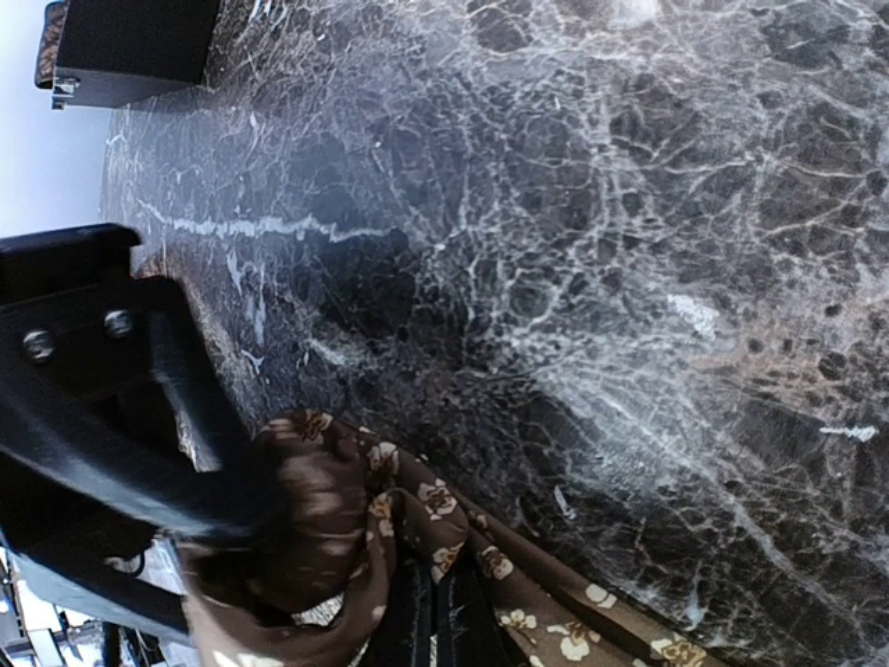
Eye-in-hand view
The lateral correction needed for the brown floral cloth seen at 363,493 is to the left.
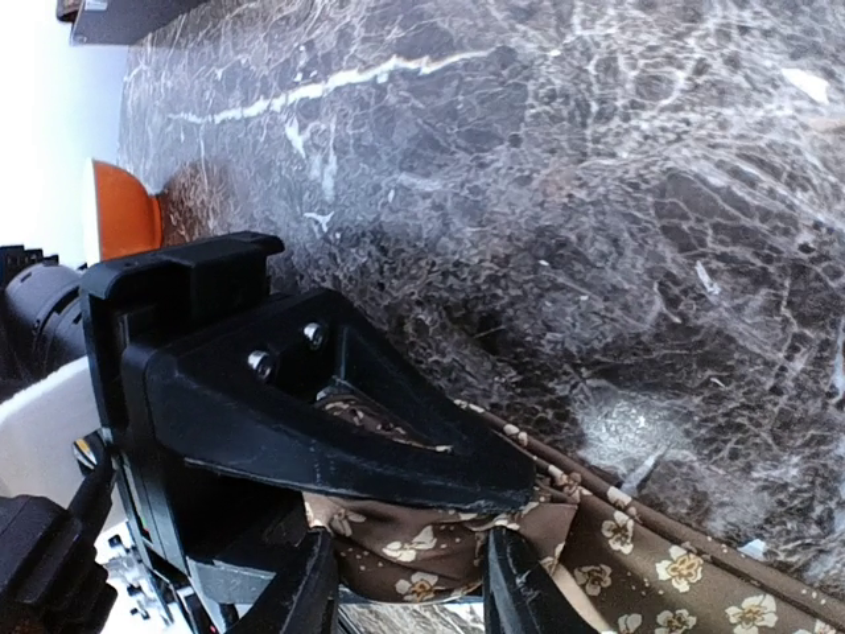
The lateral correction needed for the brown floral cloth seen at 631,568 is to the right.
